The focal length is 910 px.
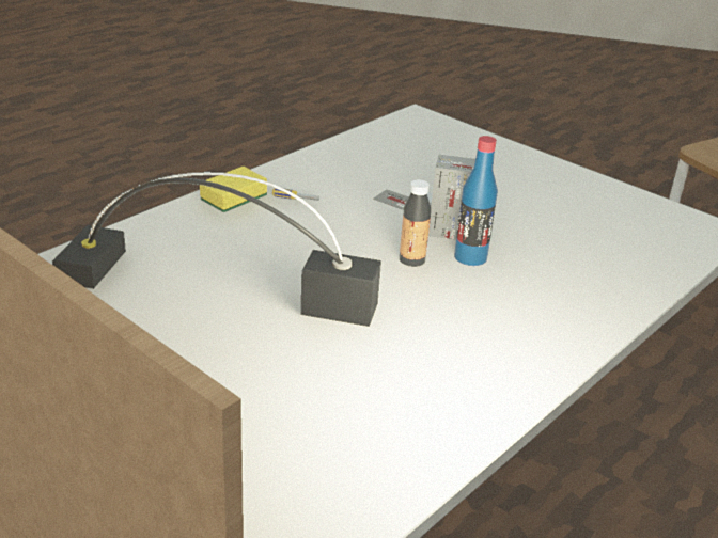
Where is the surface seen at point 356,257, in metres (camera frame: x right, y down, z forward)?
(-0.004, -0.018, 1.457)

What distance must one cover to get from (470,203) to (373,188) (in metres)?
0.339

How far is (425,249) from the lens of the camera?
5.263 feet

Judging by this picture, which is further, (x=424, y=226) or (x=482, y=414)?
(x=424, y=226)

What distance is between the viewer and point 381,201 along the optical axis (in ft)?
5.937

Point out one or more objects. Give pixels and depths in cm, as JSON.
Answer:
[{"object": "card", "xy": [391, 199], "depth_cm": 181.9}, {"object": "sponge", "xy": [229, 200], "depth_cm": 173.1}, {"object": "bottle", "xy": [478, 207], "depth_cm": 156.1}]

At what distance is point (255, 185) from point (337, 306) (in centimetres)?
43.1

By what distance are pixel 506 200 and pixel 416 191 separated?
36.3 cm

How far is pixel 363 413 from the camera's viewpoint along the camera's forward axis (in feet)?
4.182

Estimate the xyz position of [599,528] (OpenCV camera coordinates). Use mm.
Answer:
(504, 544, 1924)

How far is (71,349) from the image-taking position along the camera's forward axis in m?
0.857

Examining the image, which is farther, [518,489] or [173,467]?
[518,489]

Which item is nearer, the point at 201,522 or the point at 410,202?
the point at 201,522

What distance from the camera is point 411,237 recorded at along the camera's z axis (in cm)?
157.9

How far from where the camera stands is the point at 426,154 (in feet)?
6.589

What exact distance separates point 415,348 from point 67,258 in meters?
0.586

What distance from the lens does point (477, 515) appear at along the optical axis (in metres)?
1.935

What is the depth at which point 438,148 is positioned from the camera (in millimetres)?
2035
